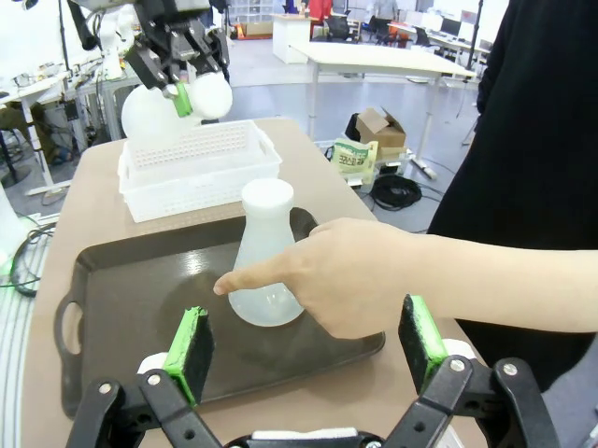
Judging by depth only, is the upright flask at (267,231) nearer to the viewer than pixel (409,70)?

Yep

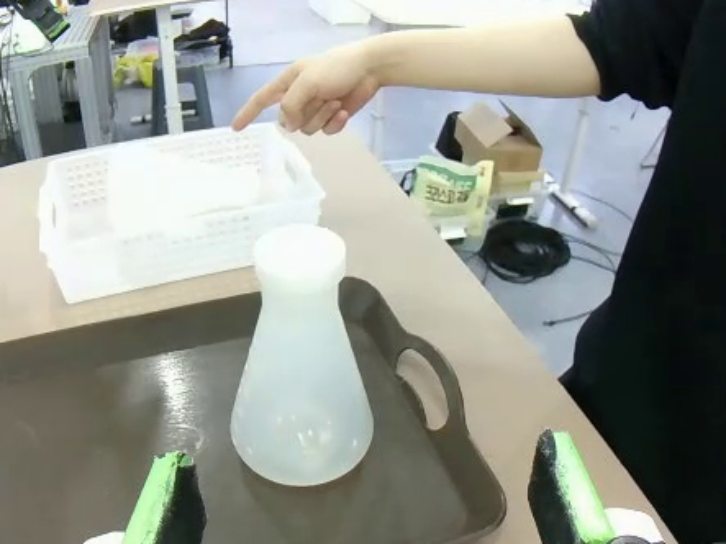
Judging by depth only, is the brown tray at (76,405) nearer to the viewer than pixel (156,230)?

Yep

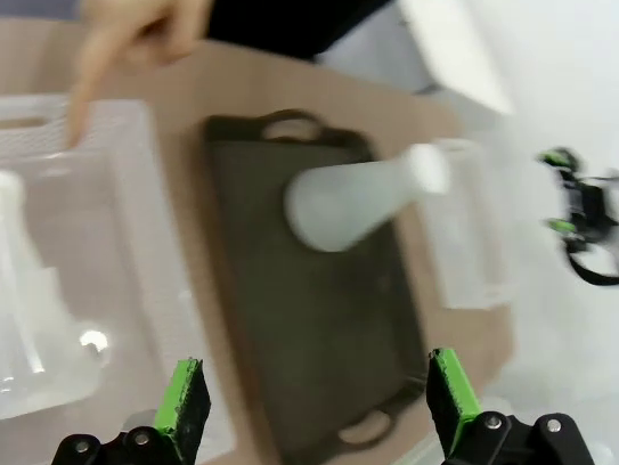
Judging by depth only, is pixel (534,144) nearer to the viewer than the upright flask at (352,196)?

Nope

